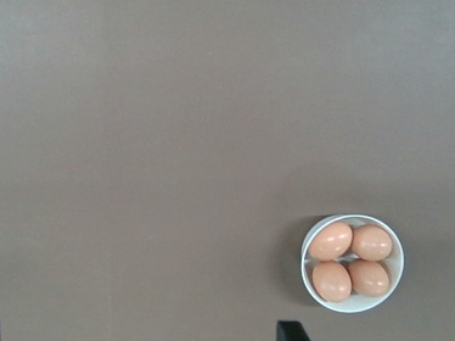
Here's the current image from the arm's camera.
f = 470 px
From the wrist camera view, can you tell which is longer in reality, the egg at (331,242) or the white bowl at (358,302)?
Answer:
The white bowl
Is it left or right that the egg needs to move in order to be horizontally centred in the image?
Answer:
Left
The spot occupied by the white bowl at (358,302) is where the egg at (331,242) needs to end up; what move in the camera's left/right, up/down and forward/back directions gets it there? I need it in mm.
Answer:
36 millimetres to the right; 73 millimetres down; 12 millimetres forward
